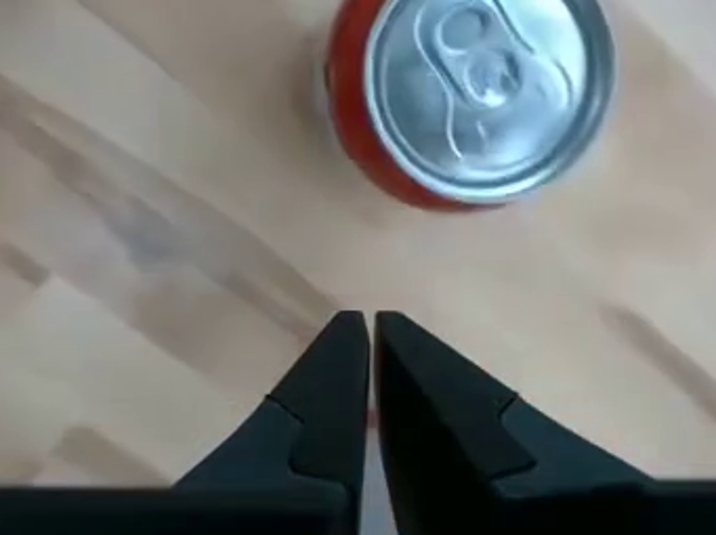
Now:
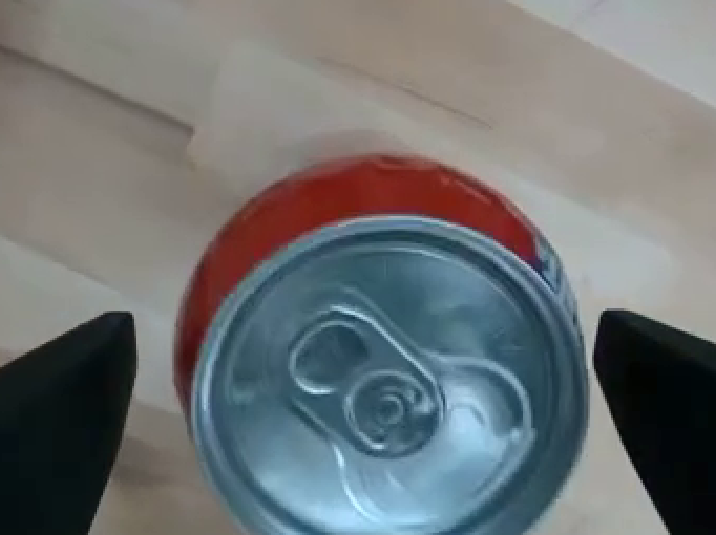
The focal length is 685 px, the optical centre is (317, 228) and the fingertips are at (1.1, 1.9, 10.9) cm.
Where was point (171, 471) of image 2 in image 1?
[180, 248]
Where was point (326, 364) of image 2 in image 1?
[460, 35]
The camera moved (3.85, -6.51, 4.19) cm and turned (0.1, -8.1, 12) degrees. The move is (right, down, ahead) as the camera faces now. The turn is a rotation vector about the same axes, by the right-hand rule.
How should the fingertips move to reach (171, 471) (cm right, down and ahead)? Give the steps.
In image 1: (180, 248)
Lens distortion: small
Without the rotation = (180, 248) rotated by (-0.1, 8.1, -12) degrees = (285, 266)
Shift in y = 266 - 471 = -205 px
Pixels from centre = 266 - 228 = 38 px
Depth = (focal length · move down - pixels from centre · move ahead) / shift = (685 · (-6.51) - 38 · 4.19) / (-205) = (-4459.35 - 159.22) / (-205) = -4618.57 / (-205) = 22.5 cm
Right of the camera = (x - centre x) · depth / focal length = (171 - 317) · 22.5 / 685 = -4.8 cm
Down from the camera = (y - centre y) · depth / focal length = (471 - 228) · 22.5 / 685 = 8.0 cm
Offset = (right, down, depth) - fingertips = (-4.8, 8.0, 22.5) - (1.1, 1.9, 10.9) = (-5.9, 6.1, 11.6) cm
Between the fingers? no
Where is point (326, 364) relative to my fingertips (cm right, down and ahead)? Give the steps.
In image 1: (460, 35)
Lens distortion: small
Without the rotation = (460, 35) rotated by (-0.1, 8.1, -12) degrees = (518, -7)
Shift in y = -7 - 364 = -371 px
Pixels from centre = -7 - 228 = -235 px
Depth = (focal length · move down - pixels from centre · move ahead) / shift = (685 · (-6.51) - (-235) · 4.19) / (-371) = (-4459.35 - (-984.65)) / (-371) = -3474.7 / (-371) = 9.4 cm
Right of the camera = (x - centre x) · depth / focal length = (326 - 317) · 9.4 / 685 = 0.1 cm
Down from the camera = (y - centre y) · depth / focal length = (364 - 228) · 9.4 / 685 = 1.9 cm
Offset = (right, down, depth) - fingertips = (0.1, 1.9, 9.4) - (1.1, 1.9, 10.9) = (-1.0, 0.0, -1.5) cm
Between the fingers? yes
